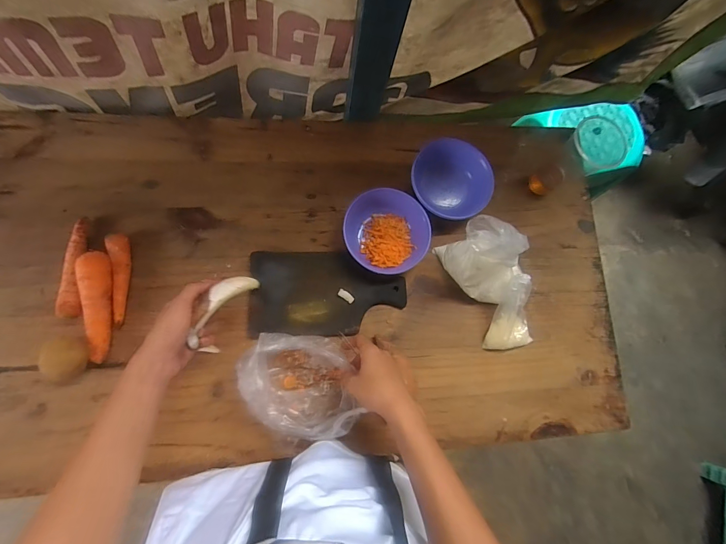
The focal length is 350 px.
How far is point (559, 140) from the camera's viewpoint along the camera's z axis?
2.535ft

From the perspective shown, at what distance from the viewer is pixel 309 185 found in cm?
66.1

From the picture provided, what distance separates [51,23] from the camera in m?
0.48

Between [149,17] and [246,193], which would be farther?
[246,193]

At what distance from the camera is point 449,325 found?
0.64m

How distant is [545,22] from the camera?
0.66m

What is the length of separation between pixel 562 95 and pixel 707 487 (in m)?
2.21

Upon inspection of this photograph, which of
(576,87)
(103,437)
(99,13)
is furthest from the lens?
(576,87)

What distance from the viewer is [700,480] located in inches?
72.34

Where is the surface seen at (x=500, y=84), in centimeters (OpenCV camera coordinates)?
(32.6, -44.5, 83.4)

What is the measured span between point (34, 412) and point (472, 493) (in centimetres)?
157.7

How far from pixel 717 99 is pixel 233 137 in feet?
7.42

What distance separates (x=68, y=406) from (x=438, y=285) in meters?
0.63

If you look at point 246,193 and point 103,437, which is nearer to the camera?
point 103,437

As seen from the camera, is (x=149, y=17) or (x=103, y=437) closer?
(x=103, y=437)

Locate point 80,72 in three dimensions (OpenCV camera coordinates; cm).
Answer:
(-44.6, -31.5, 56.3)

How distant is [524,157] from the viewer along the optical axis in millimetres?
751

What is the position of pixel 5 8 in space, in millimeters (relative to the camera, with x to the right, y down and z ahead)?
(-453, -334, 452)

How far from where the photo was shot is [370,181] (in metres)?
0.67

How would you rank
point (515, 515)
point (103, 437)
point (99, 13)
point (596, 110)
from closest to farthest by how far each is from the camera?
point (103, 437) → point (99, 13) → point (596, 110) → point (515, 515)

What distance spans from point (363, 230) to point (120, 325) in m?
0.42

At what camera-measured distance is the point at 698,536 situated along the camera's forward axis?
184.2cm

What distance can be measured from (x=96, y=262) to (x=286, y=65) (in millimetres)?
466
